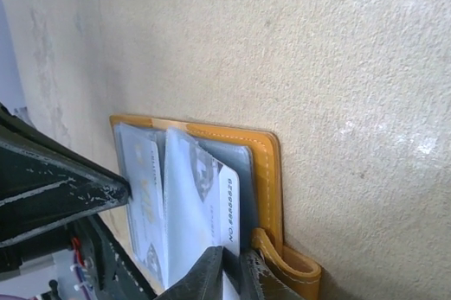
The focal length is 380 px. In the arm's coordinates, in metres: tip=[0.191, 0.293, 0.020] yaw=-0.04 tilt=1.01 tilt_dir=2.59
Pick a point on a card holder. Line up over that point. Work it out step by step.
Card holder: pixel (298, 270)
Spot straight below the gripper: (232, 259)
Gap right in the picture ≈ 0.025 m
Gap up in the picture ≈ 0.004 m
Picture right, in the arm's axes = (cos(yaw), sin(yaw)) = (cos(-0.04), sin(-0.04)) = (0.999, -0.040)
Picture up, in the arm's axes = (-sin(yaw), cos(yaw)) = (0.040, 0.999)
Move = gap right × picture right + gap up × picture up = 0.025 × (0.999, -0.040) + 0.004 × (0.040, 0.999) = (0.025, 0.003) m
Target = tip + move = (0.191, 0.293) + (0.025, 0.003) = (0.216, 0.296) m
Length of the move = √(0.025² + 0.003²) = 0.025 m
Lined up before the move (within 0.02 m)? 0.025 ≥ 0.02, so no
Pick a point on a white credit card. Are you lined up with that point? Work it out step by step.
White credit card: pixel (137, 149)
Spot straight below the gripper: (232, 259)
Gap right in the picture ≈ -0.095 m
Gap up in the picture ≈ 0.022 m
Picture right, in the arm's axes = (cos(yaw), sin(yaw)) = (cos(-0.04), sin(-0.04)) = (0.999, -0.040)
Picture up, in the arm's axes = (-sin(yaw), cos(yaw)) = (0.040, 0.999)
Move = gap right × picture right + gap up × picture up = -0.095 × (0.999, -0.040) + 0.022 × (0.040, 0.999) = (-0.094, 0.026) m
Target = tip + move = (0.191, 0.293) + (-0.094, 0.026) = (0.097, 0.319) m
Length of the move = √((-0.094)² + 0.026²) = 0.098 m
Lined up (within 0.02 m)? 0.098 ≥ 0.02, so no
